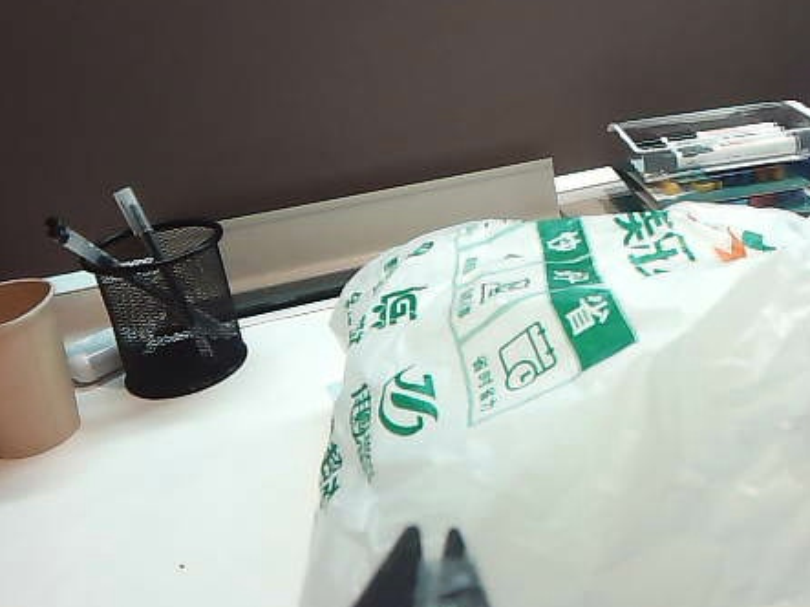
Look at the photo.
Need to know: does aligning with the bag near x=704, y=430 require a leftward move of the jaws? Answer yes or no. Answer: no
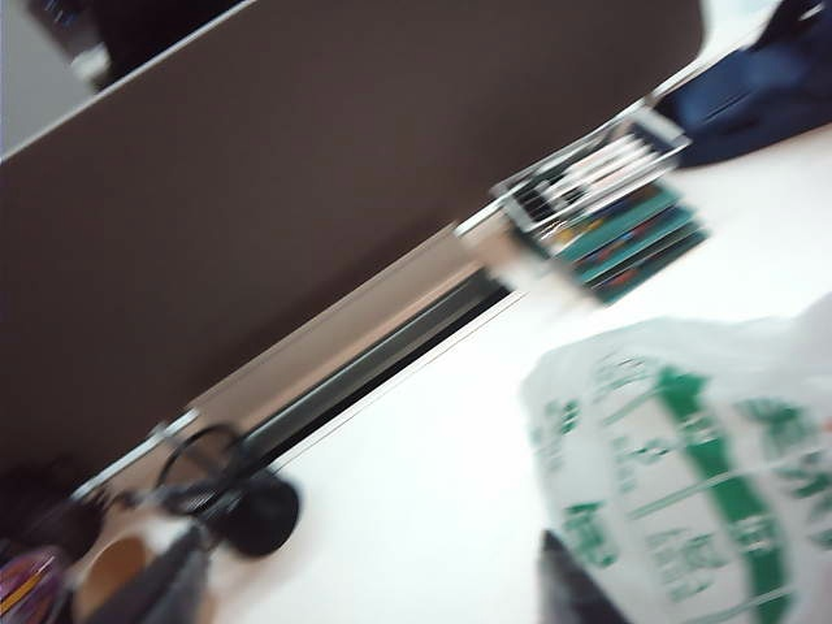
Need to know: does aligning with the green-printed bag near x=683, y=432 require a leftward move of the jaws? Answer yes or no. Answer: no
